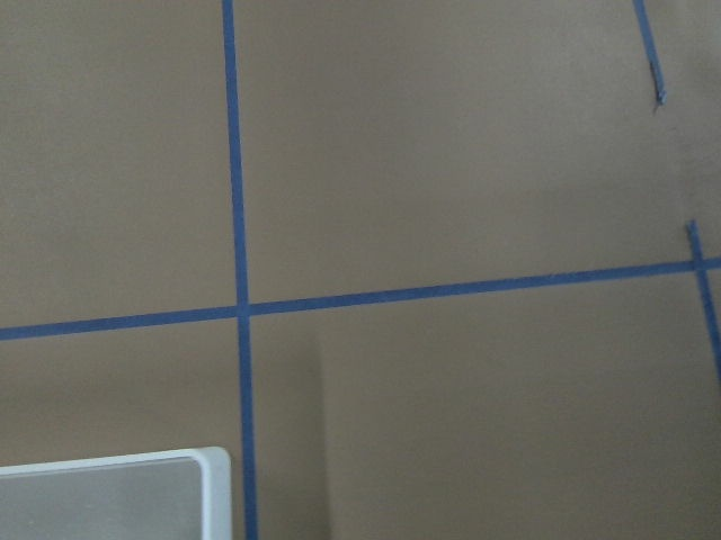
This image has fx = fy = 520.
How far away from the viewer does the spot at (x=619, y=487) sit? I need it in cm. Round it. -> 42 centimeters.
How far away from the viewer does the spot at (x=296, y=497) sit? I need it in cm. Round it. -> 41 centimeters.
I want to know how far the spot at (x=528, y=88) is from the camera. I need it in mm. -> 490 millimeters.
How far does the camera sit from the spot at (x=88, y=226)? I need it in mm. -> 448 millimeters.
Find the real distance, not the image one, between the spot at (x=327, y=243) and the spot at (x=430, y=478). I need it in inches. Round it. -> 8 inches.
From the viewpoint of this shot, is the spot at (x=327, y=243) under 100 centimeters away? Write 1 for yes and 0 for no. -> 1
